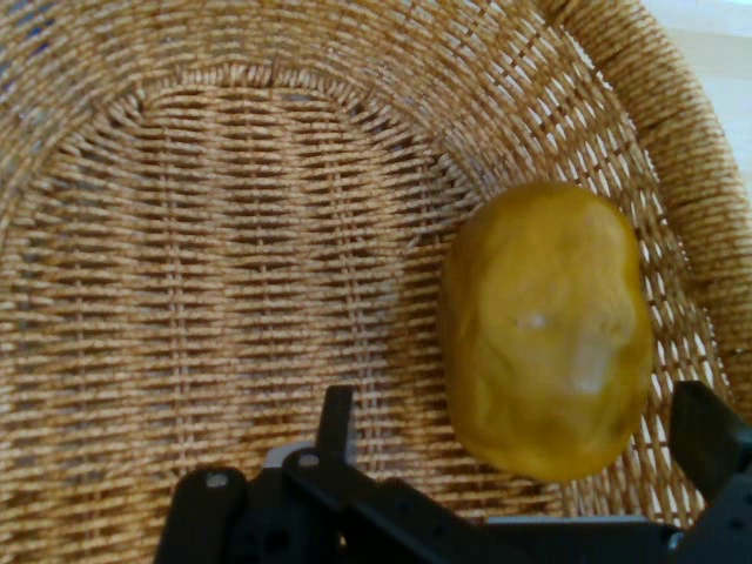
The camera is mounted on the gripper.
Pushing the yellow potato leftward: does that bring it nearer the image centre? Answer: yes
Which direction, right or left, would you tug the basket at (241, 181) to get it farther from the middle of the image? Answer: left
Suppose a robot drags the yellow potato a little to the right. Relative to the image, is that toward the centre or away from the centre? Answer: away from the centre
